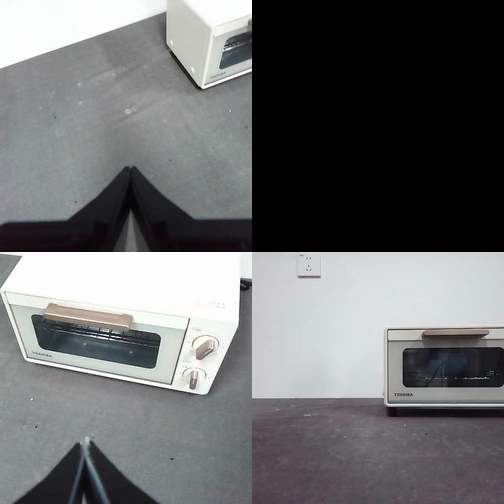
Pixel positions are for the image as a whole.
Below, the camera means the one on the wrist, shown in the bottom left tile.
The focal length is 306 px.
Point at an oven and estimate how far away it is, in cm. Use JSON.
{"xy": [129, 315], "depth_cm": 45.3}
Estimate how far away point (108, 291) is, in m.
0.46
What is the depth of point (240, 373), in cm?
61.7
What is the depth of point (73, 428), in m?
0.56
